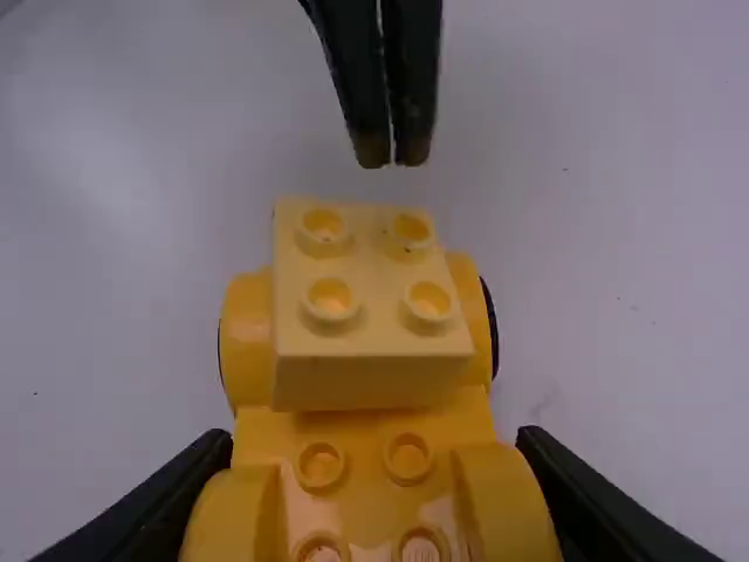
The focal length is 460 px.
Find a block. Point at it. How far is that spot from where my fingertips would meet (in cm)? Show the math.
Where the fingertips would meet: at (379, 454), depth ≈ 9.5 cm
Block: at (370, 333), depth ≈ 7.5 cm
Ahead = object depth - fingertip depth = 7.5 - 9.5 = -2.0 cm
Right of the fingertips ≈ -0.2 cm
Down from the fingertips ≈ -2.7 cm
Straight-line distance = sqrt(ahead^2 + right^2 + down^2) = sqrt((-2.0)^2 + (-0.2)^2 + (-2.7)^2) = 3.4 cm
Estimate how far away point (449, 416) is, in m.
0.090
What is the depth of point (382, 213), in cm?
9.0
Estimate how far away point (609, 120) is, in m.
0.187
